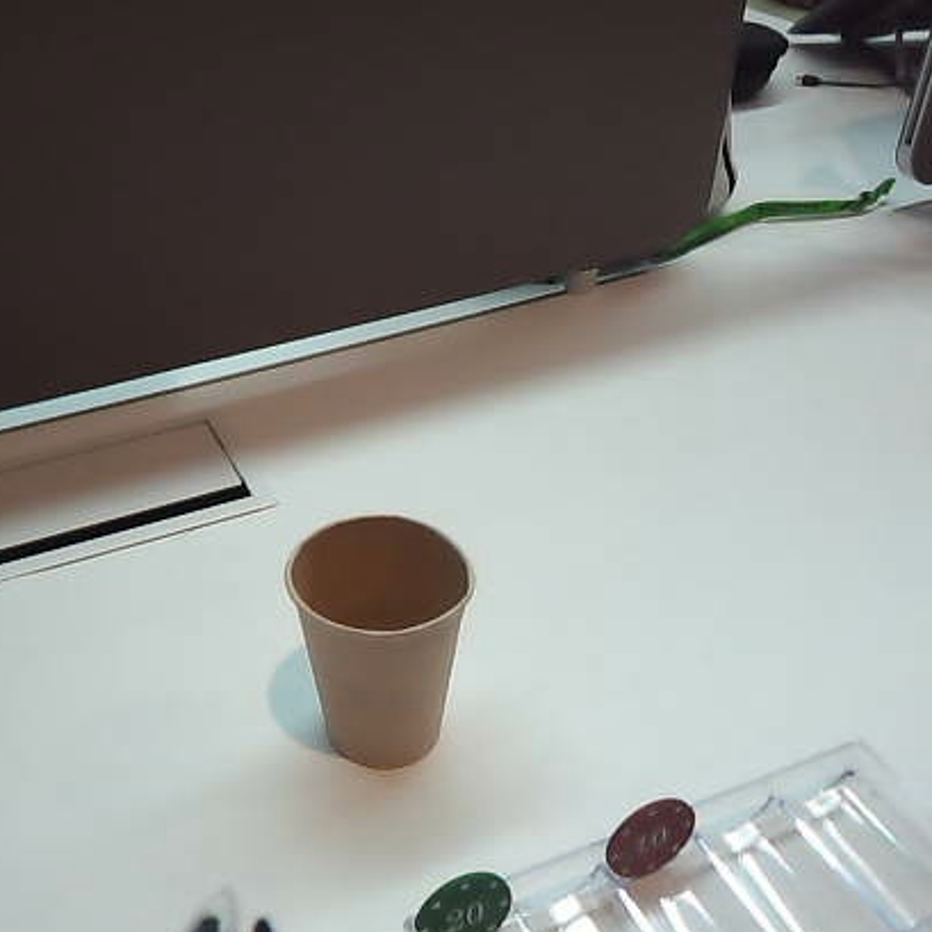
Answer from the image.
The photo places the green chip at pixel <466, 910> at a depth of 37.1 centimeters.
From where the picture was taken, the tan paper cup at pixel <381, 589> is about 45.7 centimeters away.
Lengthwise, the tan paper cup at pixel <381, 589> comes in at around 10.5 centimeters.
